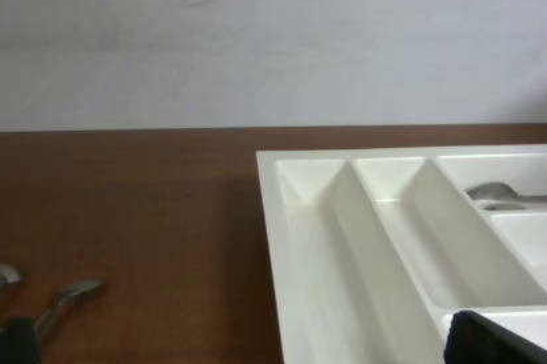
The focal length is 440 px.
> Could you estimate how far the spoon near (74, 294) is from the fingertips of the gripper? [cm]
approx. 28.0 centimetres
> Quick sanity check: is the utensil near (6, 275) closer than 68 centimetres to the end effector tips? Answer yes or no.
yes
> What's the horizontal offset of the tray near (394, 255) from the tool tip in this view? [cm]
10.7 centimetres right
> How much more forward travel do the fingers need to be level with the tray? [cm]
approx. 18.5 centimetres
